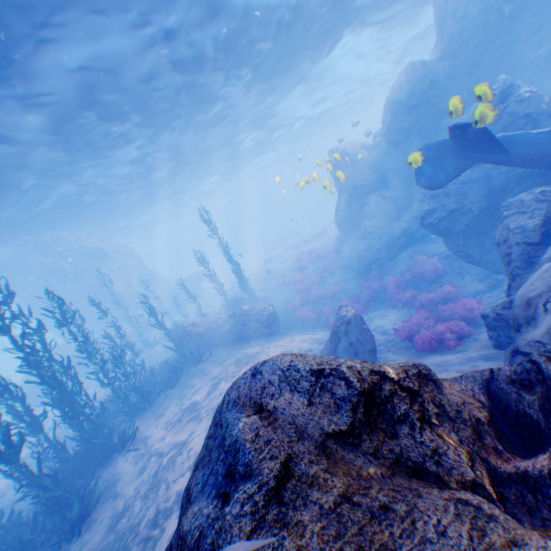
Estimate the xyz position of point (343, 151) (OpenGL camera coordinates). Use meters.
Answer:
(4.56, 8.28, -18.34)

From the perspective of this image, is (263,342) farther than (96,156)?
No

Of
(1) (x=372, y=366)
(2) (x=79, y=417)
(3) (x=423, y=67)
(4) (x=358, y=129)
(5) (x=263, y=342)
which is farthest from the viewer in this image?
(4) (x=358, y=129)

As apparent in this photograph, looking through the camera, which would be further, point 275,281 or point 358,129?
point 358,129

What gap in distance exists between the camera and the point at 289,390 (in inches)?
71.9

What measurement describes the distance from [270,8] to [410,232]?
43.3 feet

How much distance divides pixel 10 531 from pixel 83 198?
20624 millimetres

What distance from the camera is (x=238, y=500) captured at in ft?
4.37

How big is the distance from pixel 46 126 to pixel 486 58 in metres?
22.0

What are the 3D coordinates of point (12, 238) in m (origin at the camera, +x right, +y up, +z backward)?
(-20.87, 2.90, -21.86)

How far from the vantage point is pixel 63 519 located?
7141 millimetres

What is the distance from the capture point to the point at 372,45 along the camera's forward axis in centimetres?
2216

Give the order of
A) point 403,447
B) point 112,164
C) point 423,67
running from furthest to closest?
point 112,164 > point 423,67 > point 403,447

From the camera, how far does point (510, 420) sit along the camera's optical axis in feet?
8.42

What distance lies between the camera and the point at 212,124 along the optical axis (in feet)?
68.2

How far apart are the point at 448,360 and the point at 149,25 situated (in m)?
14.6

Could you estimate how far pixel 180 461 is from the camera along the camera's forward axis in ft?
20.7

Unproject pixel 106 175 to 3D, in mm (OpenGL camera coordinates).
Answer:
(-12109, 7179, -19719)

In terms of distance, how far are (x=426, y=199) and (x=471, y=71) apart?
28.4 ft

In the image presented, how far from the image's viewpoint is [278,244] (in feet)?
144

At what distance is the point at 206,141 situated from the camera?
23406 millimetres

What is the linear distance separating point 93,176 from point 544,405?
23501 mm
